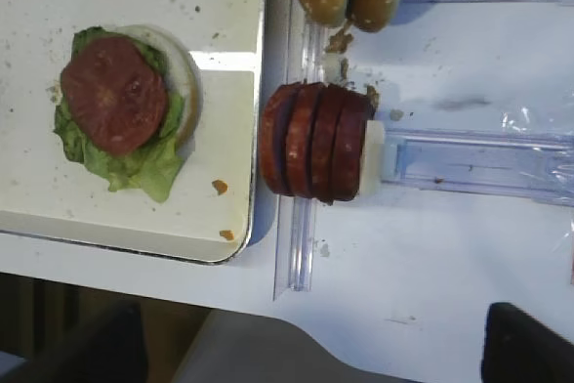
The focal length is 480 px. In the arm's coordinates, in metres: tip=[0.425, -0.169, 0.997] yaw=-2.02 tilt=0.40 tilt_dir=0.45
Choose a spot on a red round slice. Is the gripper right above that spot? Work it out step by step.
Red round slice: pixel (115, 94)
Going straight down, the gripper lands at: (406, 223)
Error right in the image ~ -0.180 m
Error up in the image ~ 0.077 m
Image right, in the arm's axes = (cos(yaw), sin(yaw)) = (cos(-2.02), sin(-2.02)) = (-0.434, -0.901)
Image up, in the arm's axes = (-sin(yaw), cos(yaw)) = (0.901, -0.434)
Move = error right * image right + error up * image up = -0.180 * (-0.434, -0.901) + 0.077 * (0.901, -0.434) = (0.147, 0.129) m
Target = tip + move = (0.425, -0.169) + (0.147, 0.129) = (0.572, -0.040) m
Length of the move = sqrt(0.147**2 + 0.129**2) = 0.196 m
Lined up (within 0.02 m)? 0.196 >= 0.02, so no
